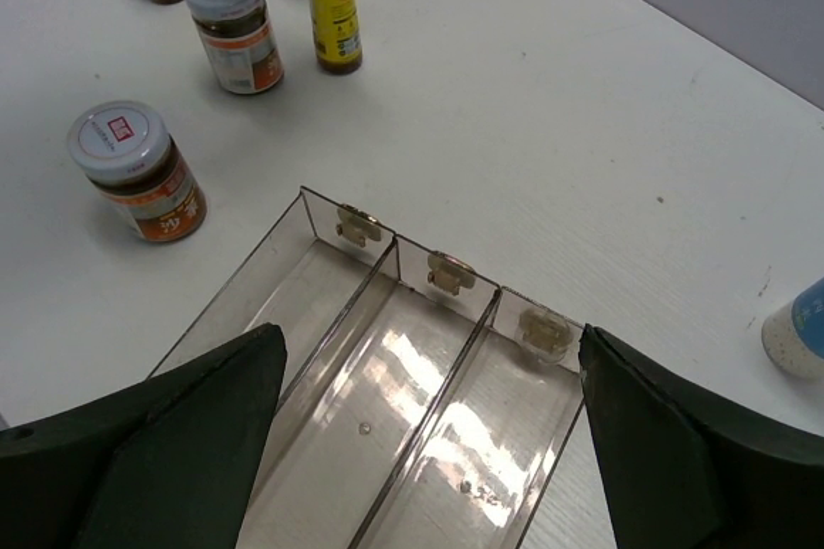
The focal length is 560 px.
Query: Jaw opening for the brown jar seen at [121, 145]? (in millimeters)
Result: ~57mm
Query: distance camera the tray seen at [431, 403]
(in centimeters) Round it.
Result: ~39cm
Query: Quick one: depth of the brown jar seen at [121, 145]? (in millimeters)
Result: ~363mm
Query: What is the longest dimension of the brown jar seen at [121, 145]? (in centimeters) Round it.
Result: ~11cm
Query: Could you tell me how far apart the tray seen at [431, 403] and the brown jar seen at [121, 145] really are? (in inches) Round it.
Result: ~11in
